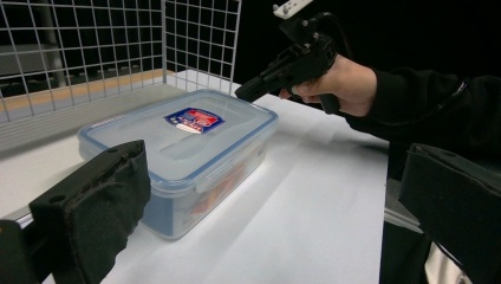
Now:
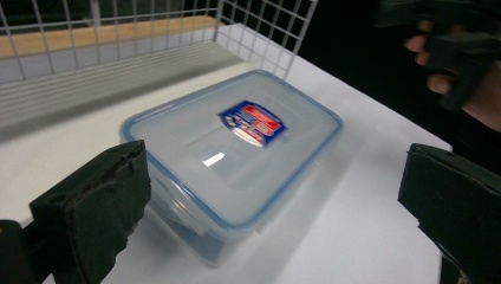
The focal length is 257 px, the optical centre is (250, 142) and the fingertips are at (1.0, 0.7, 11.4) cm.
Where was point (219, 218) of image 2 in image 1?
[160, 178]
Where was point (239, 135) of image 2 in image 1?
[181, 128]
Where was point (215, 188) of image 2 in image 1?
[159, 161]
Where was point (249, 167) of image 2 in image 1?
[190, 146]
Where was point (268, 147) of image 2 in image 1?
[206, 133]
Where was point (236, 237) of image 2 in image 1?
[180, 192]
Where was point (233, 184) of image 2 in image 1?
[175, 157]
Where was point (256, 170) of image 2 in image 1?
[196, 148]
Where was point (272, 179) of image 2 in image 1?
[209, 152]
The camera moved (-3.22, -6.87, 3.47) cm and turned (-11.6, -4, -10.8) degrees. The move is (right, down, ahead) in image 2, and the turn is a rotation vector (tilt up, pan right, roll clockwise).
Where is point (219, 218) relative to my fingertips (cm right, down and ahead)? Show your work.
In image 1: (160, 178)
Lens distortion: small
Without the rotation = (160, 178) rotated by (11.6, 4, 10.8) degrees = (180, 110)
Disparity in y = 110 - 218 = -108 px
Pixels from centre = 110 - 142 = -32 px
Depth = (focal length * move down - pixels from centre * move ahead) / disparity = (257 * (-6.87) - (-32) * 3.47) / (-108) = (-1765.59 - (-111.04)) / (-108) = -1654.55 / (-108) = 15.3 cm
Right of the camera = (x - centre x) * depth / focal length = (219 - 250) * 15.3 / 257 = -1.8 cm
Down from the camera = (y - centre y) * depth / focal length = (218 - 142) * 15.3 / 257 = 4.5 cm
From the fingertips = (right, down, depth) - fingertips = (-1.8, 4.5, 15.3) - (1.0, 0.7, 11.4) = (-2.8, 3.8, 3.9) cm
If I closed now, would that point be between the fingertips? no
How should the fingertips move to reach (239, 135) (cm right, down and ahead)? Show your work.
In image 1: (181, 128)
Lens distortion: small
Without the rotation = (181, 128) rotated by (11.6, 4, 10.8) degrees = (207, 64)
Disparity in y = 64 - 135 = -71 px
Pixels from centre = 64 - 142 = -78 px
Depth = (focal length * move down - pixels from centre * move ahead) / disparity = (257 * (-6.87) - (-78) * 3.47) / (-71) = (-1765.59 - (-270.66)) / (-71) = -1494.93 / (-71) = 21.1 cm
Right of the camera = (x - centre x) * depth / focal length = (239 - 250) * 21.1 / 257 = -0.9 cm
Down from the camera = (y - centre y) * depth / focal length = (135 - 142) * 21.1 / 257 = -0.6 cm
From the fingertips = (right, down, depth) - fingertips = (-0.9, -0.6, 21.1) - (1.0, 0.7, 11.4) = (-1.9, -1.3, 9.7) cm
If I closed now, would that point be between the fingertips? no
